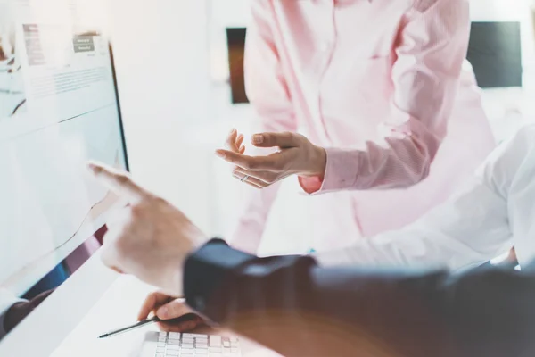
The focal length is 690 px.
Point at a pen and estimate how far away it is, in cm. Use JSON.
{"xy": [130, 327], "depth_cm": 105.6}
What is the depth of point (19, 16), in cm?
87.7
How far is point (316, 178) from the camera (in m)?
1.064
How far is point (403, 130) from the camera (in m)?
1.050
